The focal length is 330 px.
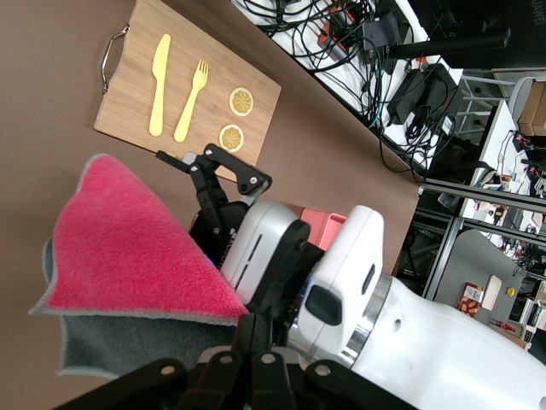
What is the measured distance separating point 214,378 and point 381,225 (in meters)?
0.15

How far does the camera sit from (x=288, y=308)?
0.723ft

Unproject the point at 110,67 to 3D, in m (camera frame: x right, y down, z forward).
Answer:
(-0.271, -0.232, 0.538)

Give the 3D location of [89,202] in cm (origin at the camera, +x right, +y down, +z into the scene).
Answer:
(-12.9, -0.4, 22.8)

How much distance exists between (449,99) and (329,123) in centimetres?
63.9

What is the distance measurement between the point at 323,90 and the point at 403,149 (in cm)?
50.7

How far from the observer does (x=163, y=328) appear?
7.45 inches

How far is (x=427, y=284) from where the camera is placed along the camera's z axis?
6.384 ft

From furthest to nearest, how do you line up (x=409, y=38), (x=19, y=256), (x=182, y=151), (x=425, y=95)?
1. (x=425, y=95)
2. (x=409, y=38)
3. (x=182, y=151)
4. (x=19, y=256)

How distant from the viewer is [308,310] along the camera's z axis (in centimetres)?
20.6

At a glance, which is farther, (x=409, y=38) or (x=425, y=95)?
(x=425, y=95)

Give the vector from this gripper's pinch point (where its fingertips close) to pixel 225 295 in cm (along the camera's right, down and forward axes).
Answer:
(-1.7, -1.4, 1.9)

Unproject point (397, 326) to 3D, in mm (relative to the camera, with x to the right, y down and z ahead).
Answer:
(83, 80, 224)

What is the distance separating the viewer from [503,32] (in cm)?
79.3

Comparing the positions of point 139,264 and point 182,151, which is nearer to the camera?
point 139,264

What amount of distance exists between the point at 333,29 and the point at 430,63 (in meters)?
0.53

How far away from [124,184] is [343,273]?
167mm

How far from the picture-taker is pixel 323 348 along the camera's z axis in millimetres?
212

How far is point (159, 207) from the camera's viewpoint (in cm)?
23.0

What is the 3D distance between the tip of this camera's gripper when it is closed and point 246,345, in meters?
0.04

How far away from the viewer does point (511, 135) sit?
7.186ft

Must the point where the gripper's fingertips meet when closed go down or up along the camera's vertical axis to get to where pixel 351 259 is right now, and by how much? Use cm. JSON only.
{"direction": "up", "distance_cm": 3.2}

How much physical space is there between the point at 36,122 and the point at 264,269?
1.600 feet

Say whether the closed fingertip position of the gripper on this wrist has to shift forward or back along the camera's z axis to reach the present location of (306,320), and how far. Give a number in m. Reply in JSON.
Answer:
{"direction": "forward", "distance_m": 0.045}

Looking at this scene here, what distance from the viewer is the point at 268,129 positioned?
2.586ft

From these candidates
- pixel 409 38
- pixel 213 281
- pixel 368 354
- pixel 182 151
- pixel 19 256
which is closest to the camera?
pixel 213 281

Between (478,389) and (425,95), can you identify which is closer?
(478,389)
